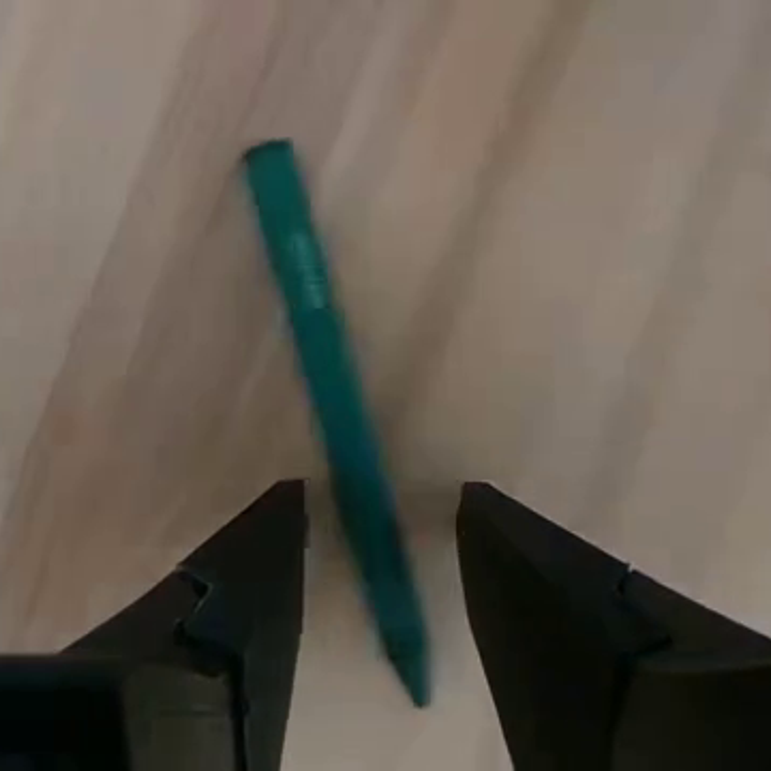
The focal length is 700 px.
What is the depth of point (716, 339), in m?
0.109
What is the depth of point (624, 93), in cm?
10.5
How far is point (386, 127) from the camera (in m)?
0.105
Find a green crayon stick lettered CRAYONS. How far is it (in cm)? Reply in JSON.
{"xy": [363, 493], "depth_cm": 10.9}
